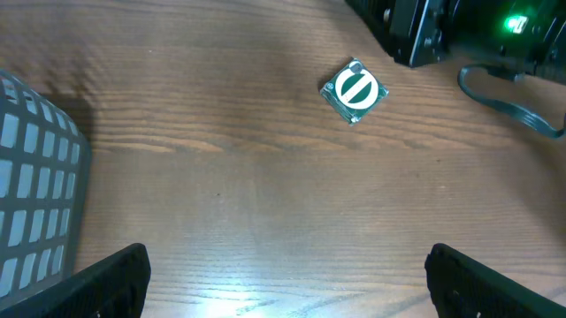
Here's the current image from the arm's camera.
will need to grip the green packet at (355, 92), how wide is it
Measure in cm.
6.4 centimetres
